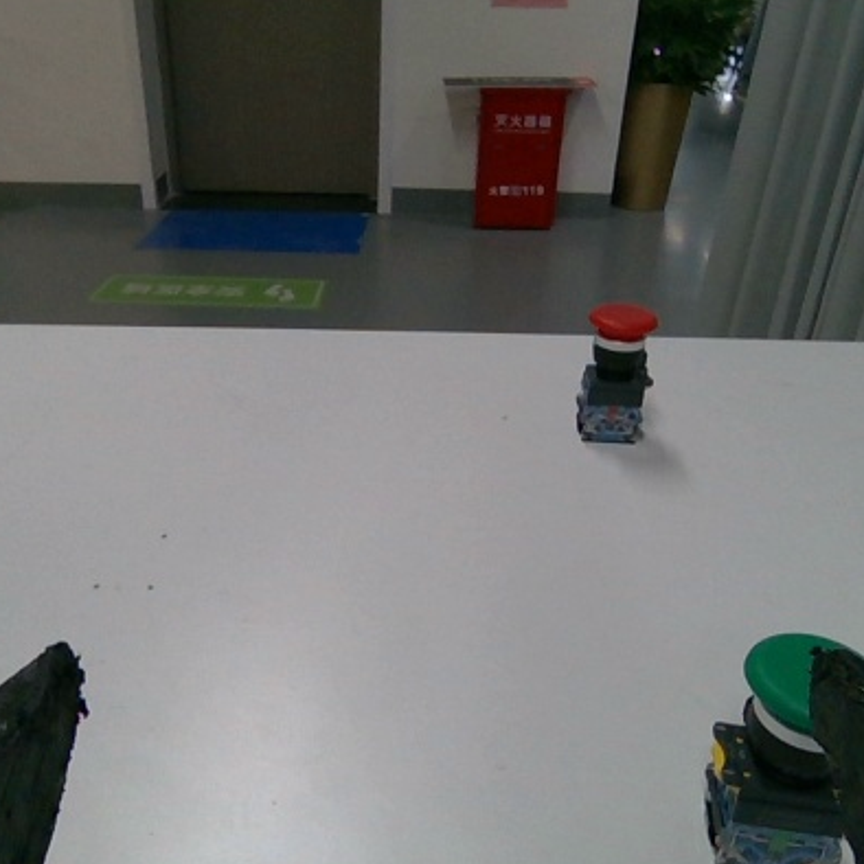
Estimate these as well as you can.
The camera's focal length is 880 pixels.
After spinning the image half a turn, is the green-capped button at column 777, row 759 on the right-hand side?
no
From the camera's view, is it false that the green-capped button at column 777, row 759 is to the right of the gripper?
no
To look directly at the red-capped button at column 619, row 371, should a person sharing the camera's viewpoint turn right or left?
right
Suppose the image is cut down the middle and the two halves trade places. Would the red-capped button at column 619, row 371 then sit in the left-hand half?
yes
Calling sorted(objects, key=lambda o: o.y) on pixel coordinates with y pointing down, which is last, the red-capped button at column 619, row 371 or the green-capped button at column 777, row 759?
the green-capped button
